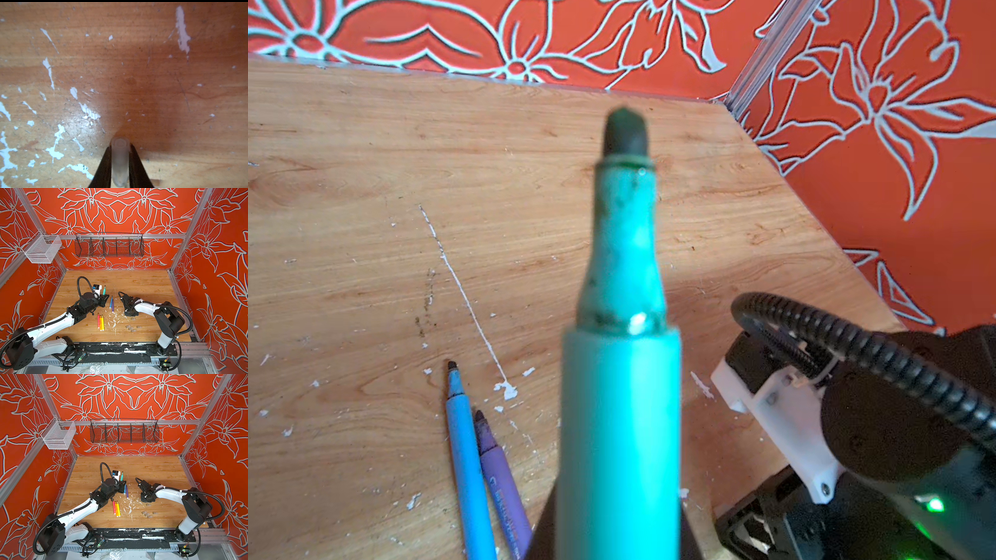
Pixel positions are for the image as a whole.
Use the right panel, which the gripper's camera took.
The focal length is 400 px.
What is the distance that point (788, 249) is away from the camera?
0.557 meters

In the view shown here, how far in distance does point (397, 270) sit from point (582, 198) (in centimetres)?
20.4

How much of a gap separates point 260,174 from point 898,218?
2.568ft

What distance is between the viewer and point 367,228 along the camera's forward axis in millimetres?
310

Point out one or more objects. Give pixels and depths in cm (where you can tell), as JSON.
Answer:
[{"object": "purple pen", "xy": [503, 492], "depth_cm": 24.7}, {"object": "green pen", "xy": [619, 383]}, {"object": "blue pen", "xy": [471, 481]}]

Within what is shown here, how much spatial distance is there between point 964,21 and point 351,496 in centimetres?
80.4

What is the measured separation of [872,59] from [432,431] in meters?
0.745

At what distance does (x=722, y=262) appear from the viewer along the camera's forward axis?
1.576 feet

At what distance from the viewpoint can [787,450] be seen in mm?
238

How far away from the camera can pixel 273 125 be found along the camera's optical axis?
321 mm

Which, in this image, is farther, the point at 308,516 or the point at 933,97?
the point at 933,97

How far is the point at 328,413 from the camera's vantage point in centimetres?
23.8

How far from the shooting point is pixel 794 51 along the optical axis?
70.3cm

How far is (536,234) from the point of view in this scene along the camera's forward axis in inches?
15.06

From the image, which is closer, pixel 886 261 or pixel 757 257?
pixel 757 257

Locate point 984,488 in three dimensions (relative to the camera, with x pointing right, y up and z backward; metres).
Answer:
(0.110, -0.059, -0.130)

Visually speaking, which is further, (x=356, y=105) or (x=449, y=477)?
(x=356, y=105)

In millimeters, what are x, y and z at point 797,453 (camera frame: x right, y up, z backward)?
(98, -90, -233)
